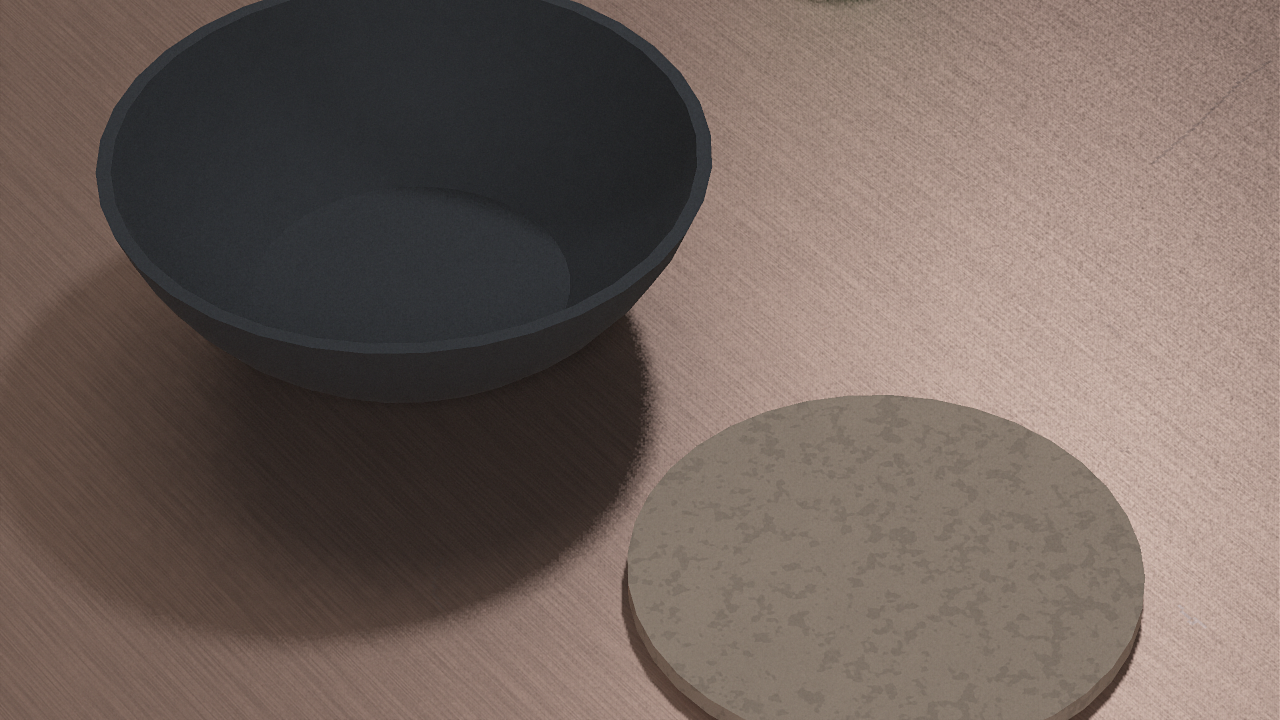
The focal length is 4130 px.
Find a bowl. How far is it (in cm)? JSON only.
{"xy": [404, 187], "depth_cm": 87.4}
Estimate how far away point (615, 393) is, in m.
0.831
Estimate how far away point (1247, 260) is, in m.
0.862
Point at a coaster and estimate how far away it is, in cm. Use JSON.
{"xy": [885, 568], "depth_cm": 78.6}
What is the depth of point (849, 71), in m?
0.912
